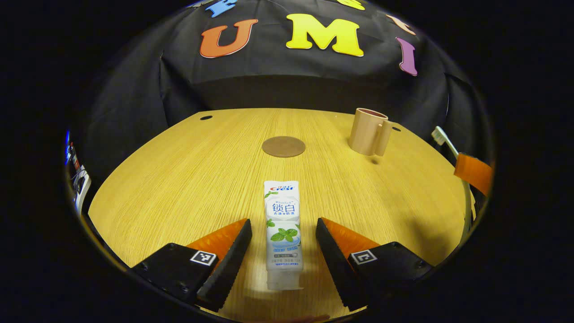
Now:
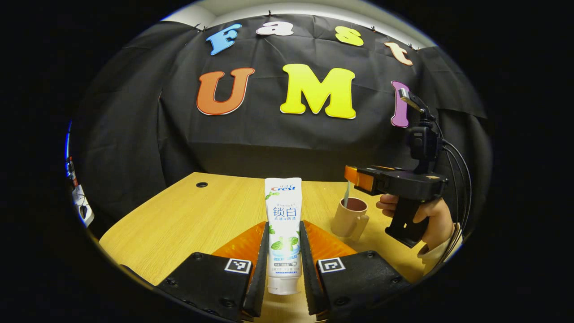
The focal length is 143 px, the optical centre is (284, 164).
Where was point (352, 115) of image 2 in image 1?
[360, 54]
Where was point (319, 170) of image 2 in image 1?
[329, 101]
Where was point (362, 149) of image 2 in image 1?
[372, 85]
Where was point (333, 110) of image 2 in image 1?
[341, 48]
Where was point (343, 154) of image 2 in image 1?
[353, 84]
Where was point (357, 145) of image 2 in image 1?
[367, 80]
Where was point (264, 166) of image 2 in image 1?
[272, 94]
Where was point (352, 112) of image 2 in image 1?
[360, 51]
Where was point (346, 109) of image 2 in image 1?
[353, 48]
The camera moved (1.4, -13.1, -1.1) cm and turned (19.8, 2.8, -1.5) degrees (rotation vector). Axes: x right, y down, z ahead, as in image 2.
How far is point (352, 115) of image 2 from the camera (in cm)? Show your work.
Match in image 1: (360, 54)
Lens distortion: too large to triangulate
Estimated depth ≈ 56.6 cm
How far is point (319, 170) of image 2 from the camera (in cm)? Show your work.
Match in image 1: (329, 101)
Lens distortion: too large to triangulate
Estimated depth ≈ 64.8 cm
